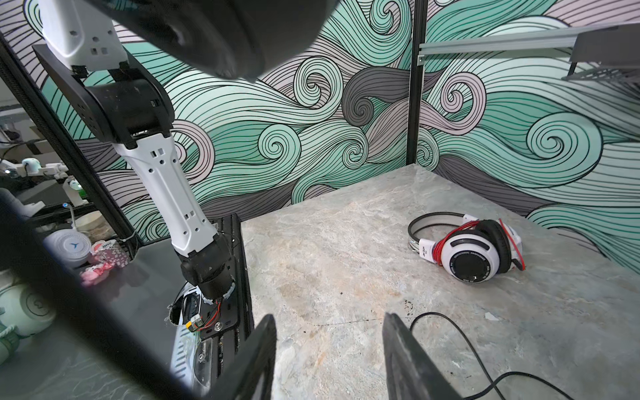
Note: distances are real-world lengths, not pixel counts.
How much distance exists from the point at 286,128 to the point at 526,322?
0.724 metres

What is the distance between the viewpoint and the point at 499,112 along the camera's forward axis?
61.7 centimetres

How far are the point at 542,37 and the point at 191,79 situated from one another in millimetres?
827

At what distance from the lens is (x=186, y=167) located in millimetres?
671

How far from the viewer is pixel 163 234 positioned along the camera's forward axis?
28.41 inches

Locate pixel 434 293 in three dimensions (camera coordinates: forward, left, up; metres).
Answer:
(0.455, -0.212, -0.183)

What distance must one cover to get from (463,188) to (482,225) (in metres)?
0.301

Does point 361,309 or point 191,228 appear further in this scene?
point 361,309

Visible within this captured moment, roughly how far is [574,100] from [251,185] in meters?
0.854

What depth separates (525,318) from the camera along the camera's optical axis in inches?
15.53

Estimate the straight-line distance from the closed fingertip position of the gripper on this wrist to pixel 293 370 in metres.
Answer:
0.359

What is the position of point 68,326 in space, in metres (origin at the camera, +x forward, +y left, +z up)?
(0.489, 0.566, -0.264)

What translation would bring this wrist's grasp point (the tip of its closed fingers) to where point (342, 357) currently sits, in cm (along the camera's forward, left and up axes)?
(28.5, -2.3, -20.3)

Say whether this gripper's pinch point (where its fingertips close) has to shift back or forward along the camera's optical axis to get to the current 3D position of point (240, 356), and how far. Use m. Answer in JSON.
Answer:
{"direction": "back", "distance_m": 0.025}

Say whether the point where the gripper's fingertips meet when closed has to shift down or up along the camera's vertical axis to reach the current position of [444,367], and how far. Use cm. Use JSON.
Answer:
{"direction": "down", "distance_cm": 19.8}

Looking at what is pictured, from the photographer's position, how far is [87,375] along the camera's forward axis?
1.317ft

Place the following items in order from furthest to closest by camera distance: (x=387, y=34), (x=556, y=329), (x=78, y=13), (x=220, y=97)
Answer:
(x=387, y=34) → (x=220, y=97) → (x=556, y=329) → (x=78, y=13)

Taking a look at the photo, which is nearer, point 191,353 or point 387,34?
point 191,353

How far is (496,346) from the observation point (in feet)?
1.199

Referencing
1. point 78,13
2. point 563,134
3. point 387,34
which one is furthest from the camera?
point 387,34

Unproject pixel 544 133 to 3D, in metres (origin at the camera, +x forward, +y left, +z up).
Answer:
(0.539, -0.516, 0.142)

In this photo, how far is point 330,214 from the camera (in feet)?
2.352

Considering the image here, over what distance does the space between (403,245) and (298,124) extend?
0.481m

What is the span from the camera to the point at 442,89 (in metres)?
0.761

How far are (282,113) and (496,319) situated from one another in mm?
708

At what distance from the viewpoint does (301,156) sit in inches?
31.45

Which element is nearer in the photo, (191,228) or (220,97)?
(191,228)
